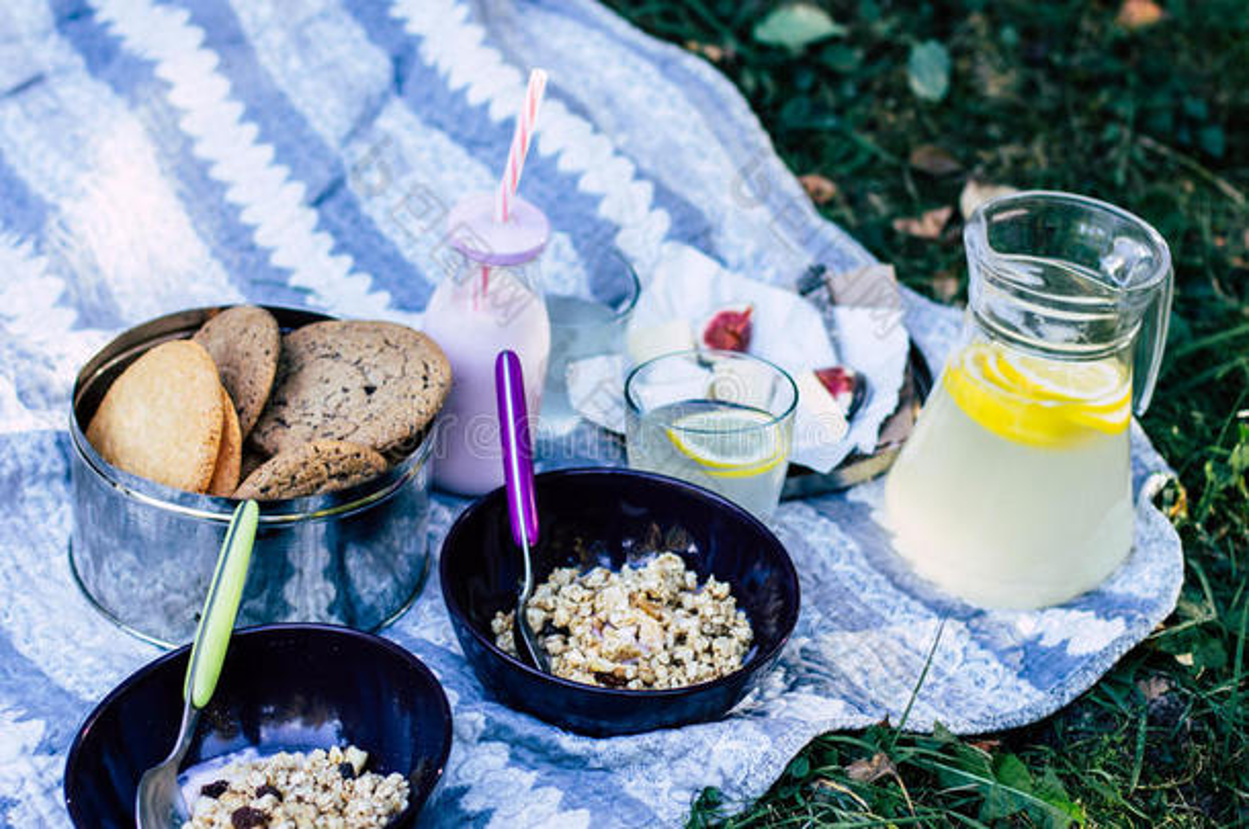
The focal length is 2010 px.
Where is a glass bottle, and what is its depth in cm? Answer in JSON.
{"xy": [484, 332], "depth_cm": 97.0}
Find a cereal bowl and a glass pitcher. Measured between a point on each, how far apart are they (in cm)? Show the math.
Cereal bowl: pixel (611, 543), depth ≈ 96.8 cm
Glass pitcher: pixel (1037, 406), depth ≈ 94.2 cm
Difference across the image ≈ 21.1 cm
Depth difference = 96.8 − 94.2 = 2.6 cm
Total distance = √(difference across the image² + depth difference²) = √(21.1² + 2.6²) = 21.3 cm
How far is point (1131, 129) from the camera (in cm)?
144.4
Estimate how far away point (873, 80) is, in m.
1.47
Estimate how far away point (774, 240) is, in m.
1.22
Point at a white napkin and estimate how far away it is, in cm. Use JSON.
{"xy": [768, 338], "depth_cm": 111.4}
